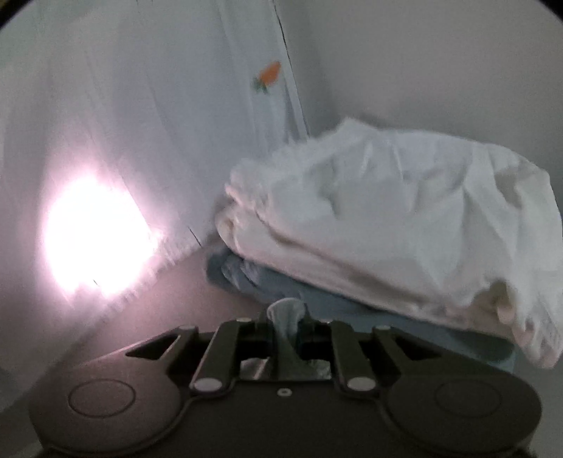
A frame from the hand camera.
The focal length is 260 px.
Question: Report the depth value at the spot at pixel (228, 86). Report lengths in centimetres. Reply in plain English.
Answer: The spot at pixel (228, 86) appears at a camera distance of 36.4 cm.

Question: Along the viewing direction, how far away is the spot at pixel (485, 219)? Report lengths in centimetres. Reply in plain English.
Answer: The spot at pixel (485, 219) lies at roughly 13.2 cm from the camera.

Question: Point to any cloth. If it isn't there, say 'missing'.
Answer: (375, 217)

